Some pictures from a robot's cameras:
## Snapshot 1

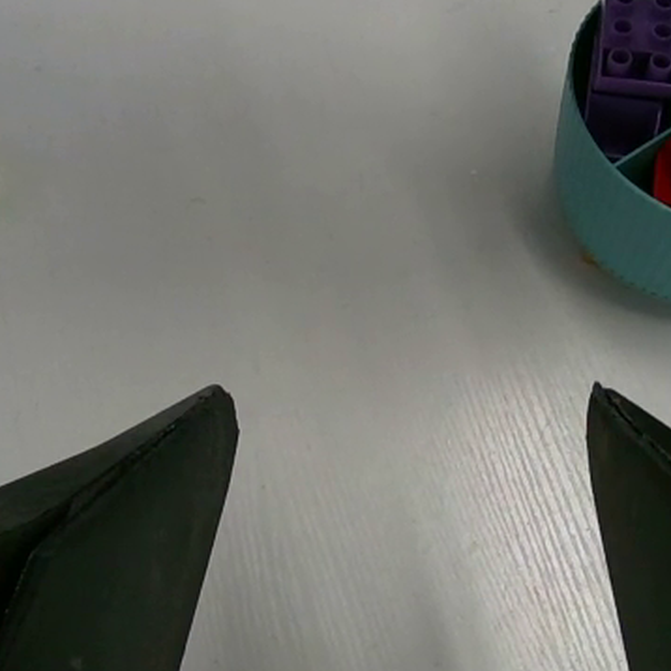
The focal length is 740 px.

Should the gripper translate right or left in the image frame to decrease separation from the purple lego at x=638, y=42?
right
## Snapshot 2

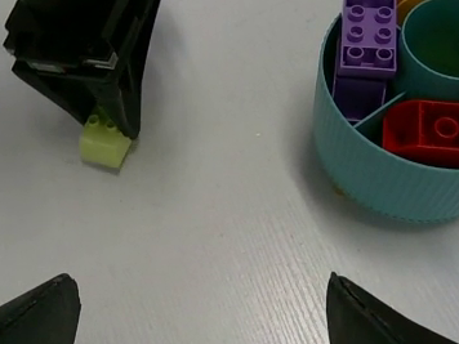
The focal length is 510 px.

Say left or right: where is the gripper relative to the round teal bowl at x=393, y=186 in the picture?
left
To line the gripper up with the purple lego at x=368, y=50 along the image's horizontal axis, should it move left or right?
right
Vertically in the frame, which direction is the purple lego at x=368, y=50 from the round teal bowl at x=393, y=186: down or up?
up
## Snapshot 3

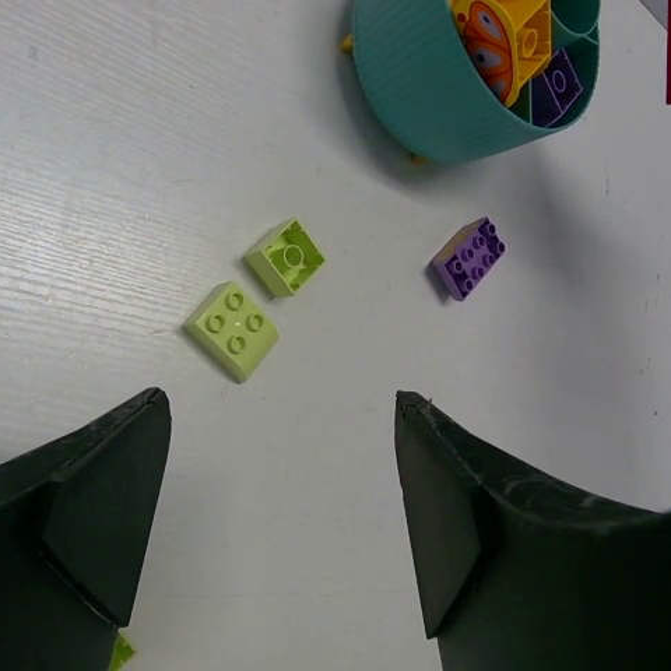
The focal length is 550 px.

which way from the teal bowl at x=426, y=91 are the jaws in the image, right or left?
left
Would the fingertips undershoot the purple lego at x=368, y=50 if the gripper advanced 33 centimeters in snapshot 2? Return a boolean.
false
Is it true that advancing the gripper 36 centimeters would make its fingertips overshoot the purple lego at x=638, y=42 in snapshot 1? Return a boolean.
true
